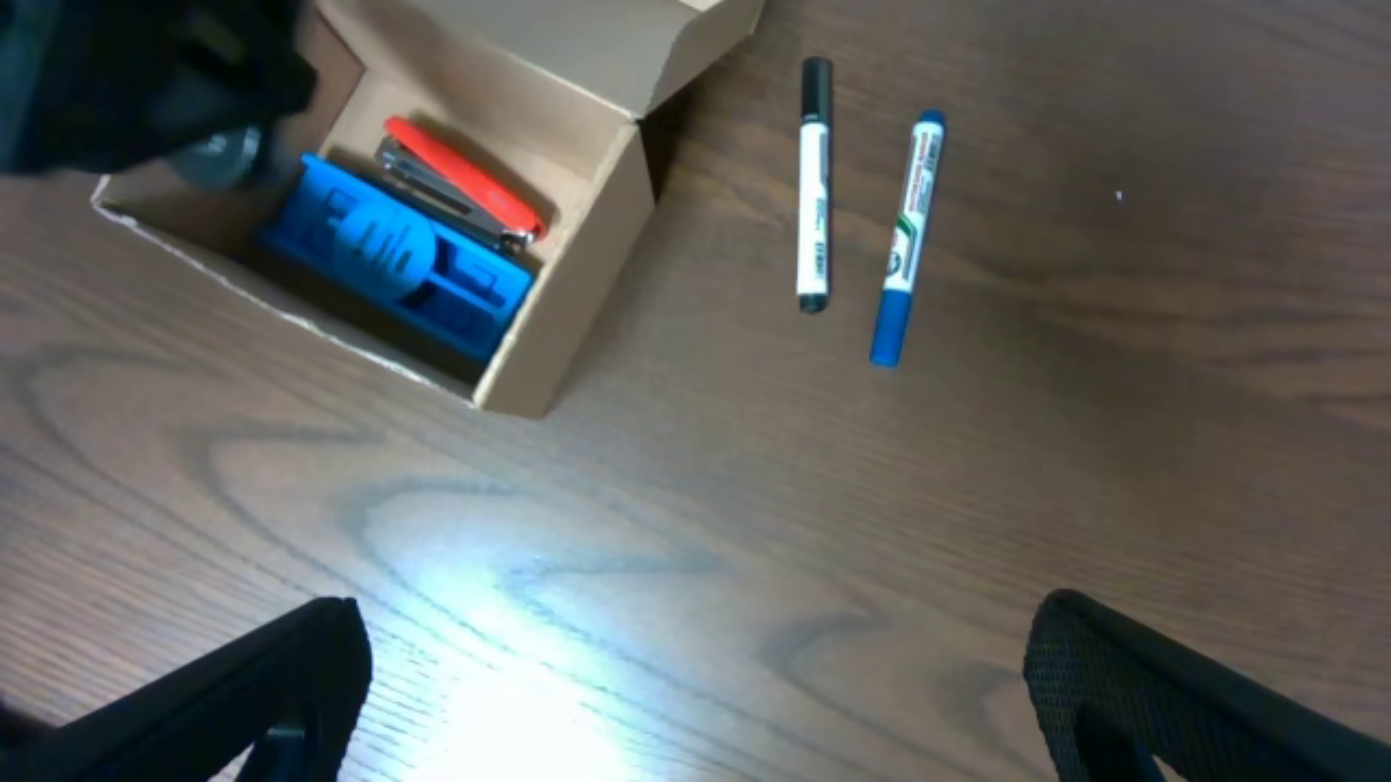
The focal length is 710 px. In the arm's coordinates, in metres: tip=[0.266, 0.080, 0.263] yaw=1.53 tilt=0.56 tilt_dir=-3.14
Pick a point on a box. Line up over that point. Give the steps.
Box: pixel (529, 77)
Spot straight below the gripper: (706, 525)
Gap right in the image ≈ -0.075 m
Gap up in the image ≈ 0.193 m
Image right, in the arm's axes = (cos(yaw), sin(yaw)) = (cos(1.53), sin(1.53)) = (0.041, 0.999)
Image up, in the arm's axes = (-sin(yaw), cos(yaw)) = (-0.999, 0.041)
Move = gap right × image right + gap up × image up = -0.075 × (0.041, 0.999) + 0.193 × (-0.999, 0.041) = (-0.196, -0.067) m
New position = tip + move = (0.266, 0.080) + (-0.196, -0.067) = (0.070, 0.013) m
Length of the move = √((-0.196)² + (-0.067)²) = 0.207 m
Already lined up (within 0.02 m)? 0.207 ≥ 0.02, so no
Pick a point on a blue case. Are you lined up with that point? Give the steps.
Blue case: pixel (344, 229)
Spot straight below the gripper: (706, 525)
Gap right in the image ≈ -0.185 m
Gap up in the image ≈ 0.151 m
Image right, in the arm's axes = (cos(yaw), sin(yaw)) = (cos(1.53), sin(1.53)) = (0.041, 0.999)
Image up, in the arm's axes = (-sin(yaw), cos(yaw)) = (-0.999, 0.041)
Move = gap right × image right + gap up × image up = -0.185 × (0.041, 0.999) + 0.151 × (-0.999, 0.041) = (-0.158, -0.179) m
New position = tip + move = (0.266, 0.080) + (-0.158, -0.179) = (0.108, -0.099) m
Length of the move = √((-0.158)² + (-0.179)²) = 0.239 m
Lined up (within 0.02 m)? 0.239 ≥ 0.02, so no
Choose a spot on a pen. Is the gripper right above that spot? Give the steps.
Pen: pixel (813, 209)
Spot straight below the gripper: (706, 525)
Gap right in the image ≈ 0.056 m
Gap up in the image ≈ 0.163 m
Image right, in the arm's axes = (cos(yaw), sin(yaw)) = (cos(1.53), sin(1.53)) = (0.041, 0.999)
Image up, in the arm's axes = (-sin(yaw), cos(yaw)) = (-0.999, 0.041)
Move = gap right × image right + gap up × image up = 0.056 × (0.041, 0.999) + 0.163 × (-0.999, 0.041) = (-0.161, 0.063) m
New position = tip + move = (0.266, 0.080) + (-0.161, 0.063) = (0.105, 0.143) m
Length of the move = √((-0.161)² + 0.063²) = 0.173 m
Lined up (within 0.02 m)? 0.173 ≥ 0.02, so no
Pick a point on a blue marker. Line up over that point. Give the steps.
Blue marker: pixel (929, 131)
Spot straight below the gripper: (706, 525)
Gap right in the image ≈ 0.118 m
Gap up in the image ≈ 0.207 m
Image right, in the arm's axes = (cos(yaw), sin(yaw)) = (cos(1.53), sin(1.53)) = (0.041, 0.999)
Image up, in the arm's axes = (-sin(yaw), cos(yaw)) = (-0.999, 0.041)
Move = gap right × image right + gap up × image up = 0.118 × (0.041, 0.999) + 0.207 × (-0.999, 0.041) = (-0.202, 0.126) m
New position = tip + move = (0.266, 0.080) + (-0.202, 0.126) = (0.064, 0.206) m
Length of the move = √((-0.202)² + 0.126²) = 0.238 m
Already lined up (within 0.02 m)? 0.238 ≥ 0.02, so no
